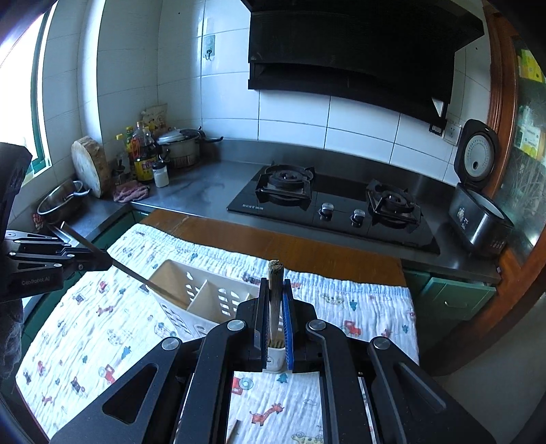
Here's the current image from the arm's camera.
- How much more remote from the camera is the point at (427, 232) than the point at (302, 267)?
1) 76 mm 2) 155 mm
- 2
- How far is it from the point at (427, 232) over to the point at (306, 352)?
1) 423 mm 2) 794 mm
- 2
- which is nearer, the point at (162, 195) or the point at (306, 352)
1) the point at (162, 195) 2) the point at (306, 352)
- 2
- dist the point at (302, 267) to the point at (324, 217)?
1) 168 mm 2) 383 mm 3) 254 mm
- 3
- Find the depth of the point at (324, 217).
1) 420 mm 2) 666 mm
- 2
- What distance is there between the point at (162, 195) and the point at (256, 222)?
1) 254 mm 2) 418 mm
- 2
- Give the depth of the point at (256, 222) relative to the camera.
1) 1256 mm 2) 628 mm 3) 2515 mm
- 2
